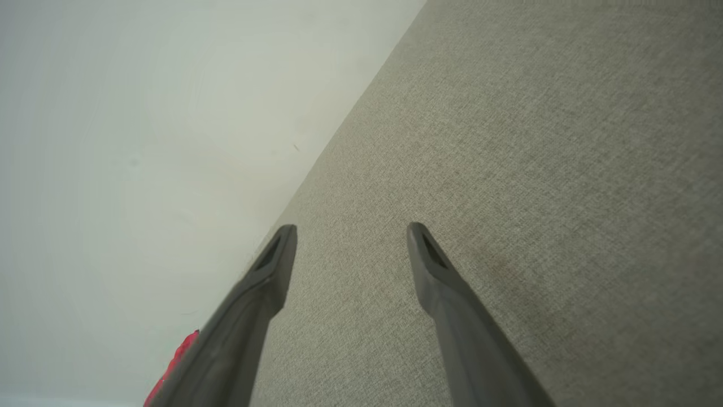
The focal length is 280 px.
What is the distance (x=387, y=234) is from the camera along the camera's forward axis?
0.197 meters

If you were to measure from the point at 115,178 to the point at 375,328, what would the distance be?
22.90 inches

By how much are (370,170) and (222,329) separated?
0.650 ft

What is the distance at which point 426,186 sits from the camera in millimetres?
187

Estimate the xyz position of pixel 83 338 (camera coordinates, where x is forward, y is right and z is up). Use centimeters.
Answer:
(69.4, -74.2, -36.4)

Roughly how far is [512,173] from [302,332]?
0.197 m

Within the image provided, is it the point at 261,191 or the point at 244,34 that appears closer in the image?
the point at 244,34

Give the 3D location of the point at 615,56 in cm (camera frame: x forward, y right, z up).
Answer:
(12.8, 12.4, 7.1)

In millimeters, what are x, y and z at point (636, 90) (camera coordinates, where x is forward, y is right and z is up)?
(116, 122, 49)

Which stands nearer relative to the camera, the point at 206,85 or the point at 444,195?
the point at 444,195

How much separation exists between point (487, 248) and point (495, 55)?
0.139 m

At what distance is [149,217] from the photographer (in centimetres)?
55.5

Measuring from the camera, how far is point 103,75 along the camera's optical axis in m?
0.411

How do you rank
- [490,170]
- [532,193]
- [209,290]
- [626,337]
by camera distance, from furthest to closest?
1. [209,290]
2. [490,170]
3. [532,193]
4. [626,337]

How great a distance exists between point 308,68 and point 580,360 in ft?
1.665

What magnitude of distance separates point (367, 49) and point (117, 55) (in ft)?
1.292

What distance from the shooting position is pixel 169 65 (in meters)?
0.426

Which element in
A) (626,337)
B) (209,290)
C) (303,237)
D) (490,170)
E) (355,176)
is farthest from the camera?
(209,290)

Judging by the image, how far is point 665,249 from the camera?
0.093 m

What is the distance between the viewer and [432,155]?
195mm

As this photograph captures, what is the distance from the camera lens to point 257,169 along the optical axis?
0.555 m

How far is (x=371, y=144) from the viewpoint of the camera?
0.878 ft

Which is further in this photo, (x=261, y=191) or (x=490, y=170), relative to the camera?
(x=261, y=191)
